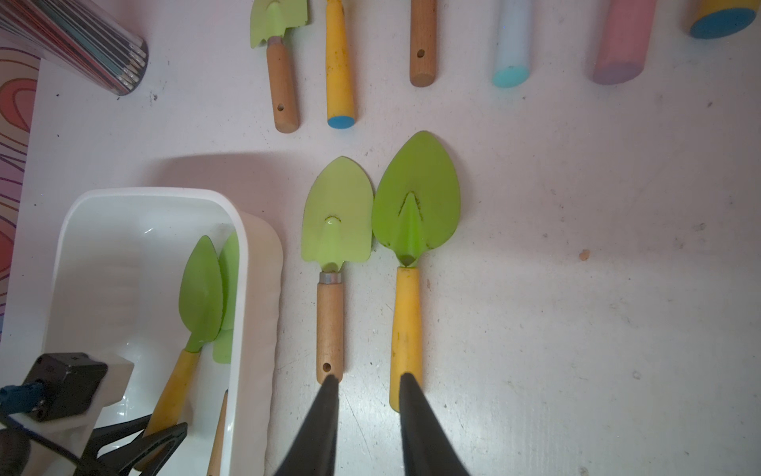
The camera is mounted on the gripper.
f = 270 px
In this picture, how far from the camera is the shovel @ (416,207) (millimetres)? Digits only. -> 205
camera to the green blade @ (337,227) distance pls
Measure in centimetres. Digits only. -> 23.7
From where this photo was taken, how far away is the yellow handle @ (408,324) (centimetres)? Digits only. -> 19.7
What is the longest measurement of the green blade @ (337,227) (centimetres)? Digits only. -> 10.2
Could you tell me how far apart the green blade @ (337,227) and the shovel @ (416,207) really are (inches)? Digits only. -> 2.9
